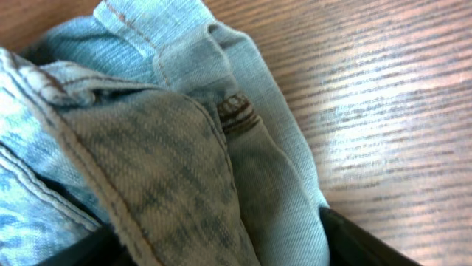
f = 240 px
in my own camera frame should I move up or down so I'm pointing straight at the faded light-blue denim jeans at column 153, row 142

up

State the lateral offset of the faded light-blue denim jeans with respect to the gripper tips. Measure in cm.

left: 2.3

